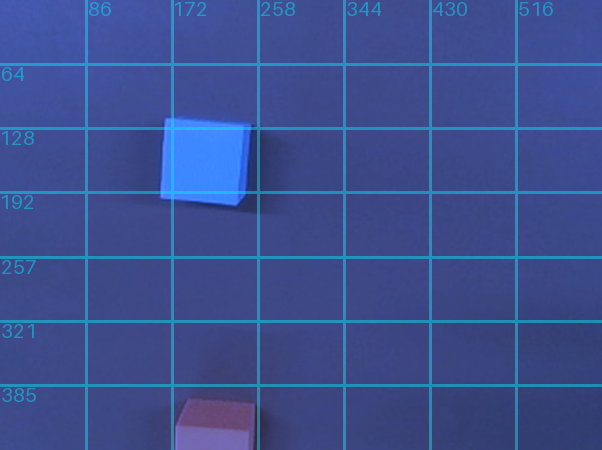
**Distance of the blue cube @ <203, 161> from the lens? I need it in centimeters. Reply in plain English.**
53.5 cm or so.

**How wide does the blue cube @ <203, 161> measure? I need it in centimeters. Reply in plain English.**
Close to 6.5 cm.

